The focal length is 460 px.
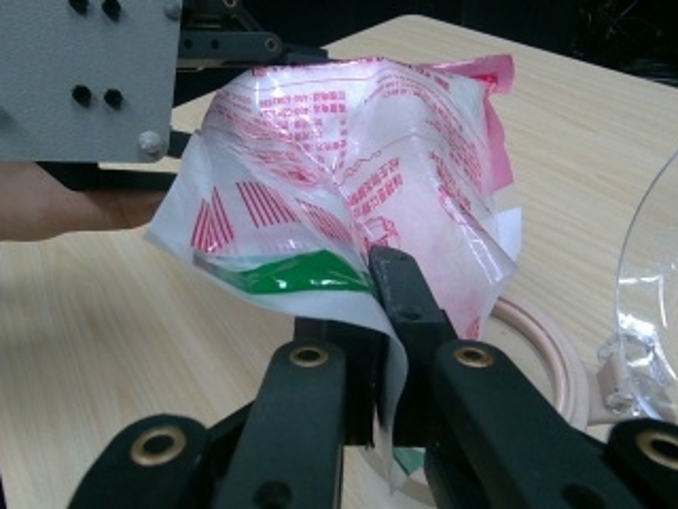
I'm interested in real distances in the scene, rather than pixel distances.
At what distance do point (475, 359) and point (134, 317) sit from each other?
27.9 cm

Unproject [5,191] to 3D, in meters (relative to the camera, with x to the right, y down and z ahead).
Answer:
(-0.134, -0.025, 0.179)

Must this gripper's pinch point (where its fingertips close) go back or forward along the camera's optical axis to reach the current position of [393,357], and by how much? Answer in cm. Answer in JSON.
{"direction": "back", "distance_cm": 3.5}

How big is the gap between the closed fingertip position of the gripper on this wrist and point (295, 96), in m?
0.089

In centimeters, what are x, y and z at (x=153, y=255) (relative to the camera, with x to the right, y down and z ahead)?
(-14.0, 0.1, 34.2)

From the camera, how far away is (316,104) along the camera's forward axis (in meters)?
0.166

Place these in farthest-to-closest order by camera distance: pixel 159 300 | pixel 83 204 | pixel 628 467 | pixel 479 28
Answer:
pixel 479 28, pixel 159 300, pixel 83 204, pixel 628 467

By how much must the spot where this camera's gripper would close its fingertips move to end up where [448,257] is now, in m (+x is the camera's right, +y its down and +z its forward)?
(0.024, -0.006, 0.013)

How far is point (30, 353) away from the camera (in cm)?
29.0

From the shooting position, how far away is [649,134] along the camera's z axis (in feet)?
1.289

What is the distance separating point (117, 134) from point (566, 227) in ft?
0.988

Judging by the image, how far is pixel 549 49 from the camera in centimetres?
145.6

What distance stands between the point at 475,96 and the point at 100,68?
0.428ft

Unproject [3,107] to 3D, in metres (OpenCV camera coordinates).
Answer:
(-0.075, -0.033, 0.100)

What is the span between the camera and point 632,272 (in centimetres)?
14.1

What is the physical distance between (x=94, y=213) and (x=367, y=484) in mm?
170

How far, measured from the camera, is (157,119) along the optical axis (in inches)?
4.60

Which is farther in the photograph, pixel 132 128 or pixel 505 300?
pixel 505 300

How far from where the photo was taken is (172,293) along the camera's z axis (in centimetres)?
31.4

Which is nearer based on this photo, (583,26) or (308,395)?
(308,395)

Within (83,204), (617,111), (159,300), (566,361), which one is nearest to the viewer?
(566,361)

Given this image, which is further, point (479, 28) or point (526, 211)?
point (479, 28)

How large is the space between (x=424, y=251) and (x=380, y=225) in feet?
0.045

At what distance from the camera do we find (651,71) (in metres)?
1.603

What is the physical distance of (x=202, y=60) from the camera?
17.7 centimetres

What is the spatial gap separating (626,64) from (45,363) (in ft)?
6.443

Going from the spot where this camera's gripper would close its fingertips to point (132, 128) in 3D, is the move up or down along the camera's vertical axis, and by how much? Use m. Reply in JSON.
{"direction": "up", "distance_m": 0.038}
